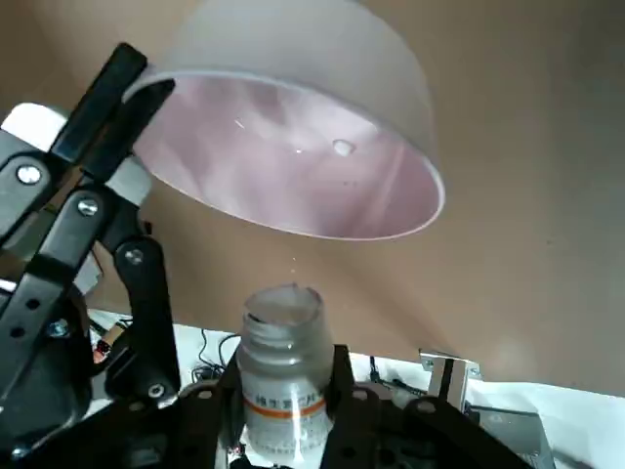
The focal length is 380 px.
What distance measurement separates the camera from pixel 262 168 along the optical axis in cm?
18.3

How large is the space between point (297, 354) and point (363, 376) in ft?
1.78

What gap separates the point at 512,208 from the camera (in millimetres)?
335

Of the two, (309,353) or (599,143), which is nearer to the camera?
(309,353)

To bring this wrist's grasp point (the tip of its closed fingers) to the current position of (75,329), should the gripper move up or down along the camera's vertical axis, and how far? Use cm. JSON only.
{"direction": "up", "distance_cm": 2.4}

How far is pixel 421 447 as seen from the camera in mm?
95

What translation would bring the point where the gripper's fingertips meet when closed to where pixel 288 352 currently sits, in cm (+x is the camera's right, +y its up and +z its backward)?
(0.0, 1.5, 3.7)

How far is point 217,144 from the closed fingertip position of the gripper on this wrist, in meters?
0.10

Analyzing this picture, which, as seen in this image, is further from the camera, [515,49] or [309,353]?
[515,49]

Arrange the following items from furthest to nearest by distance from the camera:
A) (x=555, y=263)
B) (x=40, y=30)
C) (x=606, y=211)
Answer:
(x=40, y=30) > (x=555, y=263) > (x=606, y=211)

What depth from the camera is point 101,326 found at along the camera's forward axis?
1.03m

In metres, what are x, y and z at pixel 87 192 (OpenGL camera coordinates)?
(-0.061, 0.013, -0.101)

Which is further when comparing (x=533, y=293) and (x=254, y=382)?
(x=533, y=293)

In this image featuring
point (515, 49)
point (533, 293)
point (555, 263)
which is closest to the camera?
point (515, 49)

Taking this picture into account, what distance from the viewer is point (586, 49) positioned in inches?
9.62

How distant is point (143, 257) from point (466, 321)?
41.9 centimetres

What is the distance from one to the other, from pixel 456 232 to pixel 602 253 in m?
0.12

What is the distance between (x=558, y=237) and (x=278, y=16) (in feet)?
1.10

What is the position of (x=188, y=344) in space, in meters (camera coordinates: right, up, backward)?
(-0.282, -0.236, -0.851)

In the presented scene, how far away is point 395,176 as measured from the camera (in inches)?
6.28

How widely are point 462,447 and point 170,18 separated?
402 millimetres

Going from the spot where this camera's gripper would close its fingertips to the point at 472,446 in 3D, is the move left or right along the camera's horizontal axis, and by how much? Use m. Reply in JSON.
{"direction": "right", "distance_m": 0.044}

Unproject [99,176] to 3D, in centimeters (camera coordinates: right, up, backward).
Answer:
(-5.8, 1.7, -10.2)

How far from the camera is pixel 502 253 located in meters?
0.37

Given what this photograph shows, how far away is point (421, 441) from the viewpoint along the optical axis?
0.10 metres

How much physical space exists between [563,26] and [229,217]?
394mm

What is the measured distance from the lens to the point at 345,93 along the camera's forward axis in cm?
8.7
